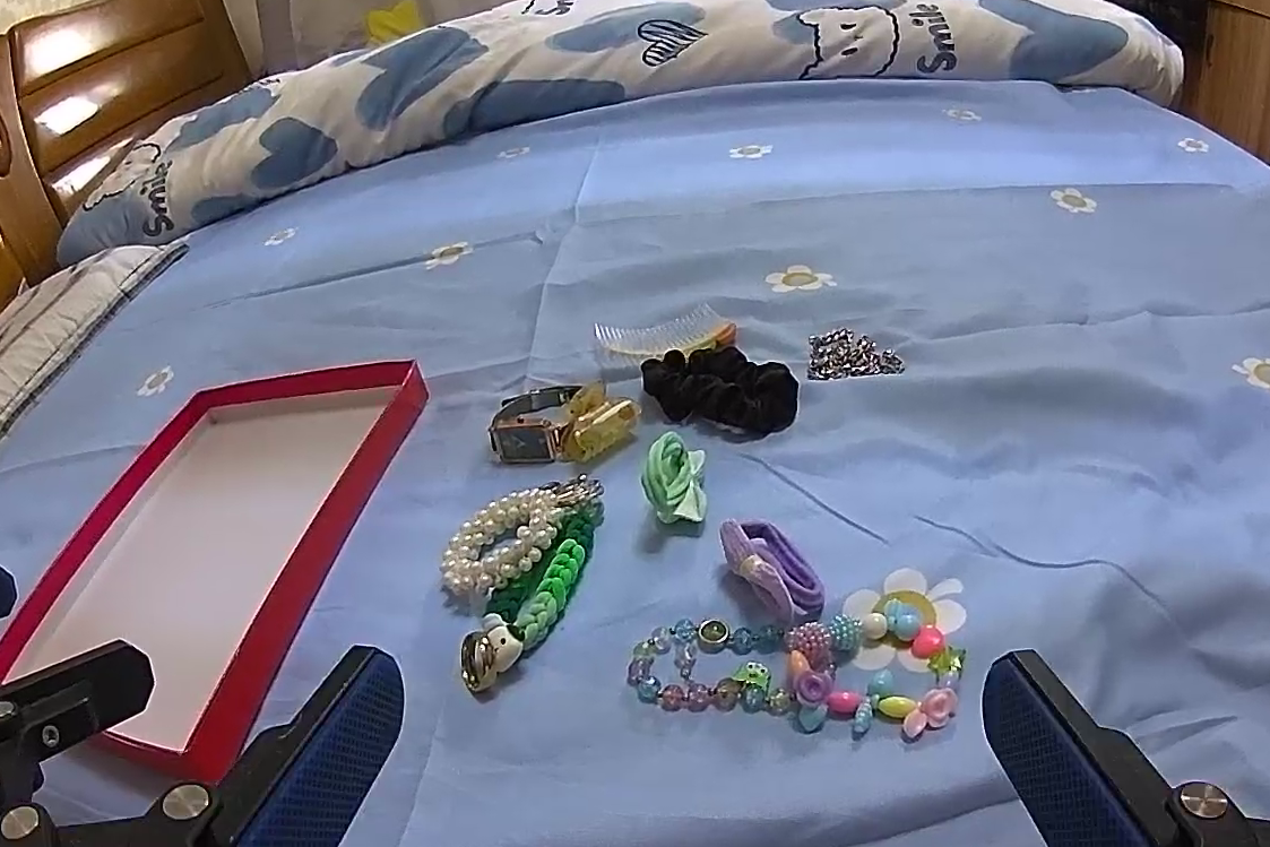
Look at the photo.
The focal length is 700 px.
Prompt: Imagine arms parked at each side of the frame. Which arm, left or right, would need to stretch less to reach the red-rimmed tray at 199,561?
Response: Left.

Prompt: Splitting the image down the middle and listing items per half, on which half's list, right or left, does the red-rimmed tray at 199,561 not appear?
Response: Right.

